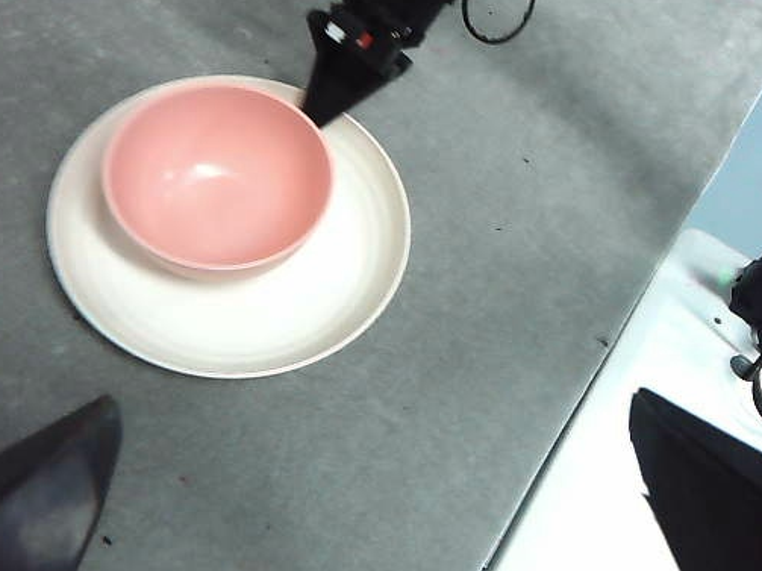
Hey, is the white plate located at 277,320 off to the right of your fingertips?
No
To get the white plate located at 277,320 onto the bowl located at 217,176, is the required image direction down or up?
Up
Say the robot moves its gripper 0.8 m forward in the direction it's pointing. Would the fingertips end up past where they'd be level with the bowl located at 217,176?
Yes
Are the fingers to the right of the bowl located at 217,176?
Yes
